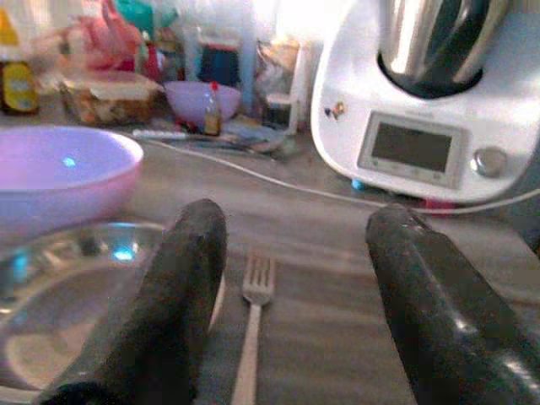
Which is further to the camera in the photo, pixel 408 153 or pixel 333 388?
pixel 408 153

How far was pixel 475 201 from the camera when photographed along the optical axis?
390 millimetres

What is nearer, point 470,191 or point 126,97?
point 470,191

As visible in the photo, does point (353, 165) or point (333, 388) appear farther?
point (353, 165)

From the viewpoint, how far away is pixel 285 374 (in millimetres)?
179

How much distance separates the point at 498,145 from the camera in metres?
0.393

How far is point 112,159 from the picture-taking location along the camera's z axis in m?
0.301

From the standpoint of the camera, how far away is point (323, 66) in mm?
459

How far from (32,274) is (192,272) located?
191 mm

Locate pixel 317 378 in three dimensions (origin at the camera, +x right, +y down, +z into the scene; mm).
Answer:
(25, 95, 179)

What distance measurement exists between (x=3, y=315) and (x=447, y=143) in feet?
1.432

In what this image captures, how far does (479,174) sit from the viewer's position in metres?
0.390

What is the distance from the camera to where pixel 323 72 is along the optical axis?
457mm

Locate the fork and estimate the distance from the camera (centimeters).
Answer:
[251,338], 19.5 centimeters

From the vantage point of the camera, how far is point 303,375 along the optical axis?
0.179 m

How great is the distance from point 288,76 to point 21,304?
528mm

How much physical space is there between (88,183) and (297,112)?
16.48 inches

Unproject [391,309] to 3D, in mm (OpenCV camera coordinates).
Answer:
(27, 25, 75)
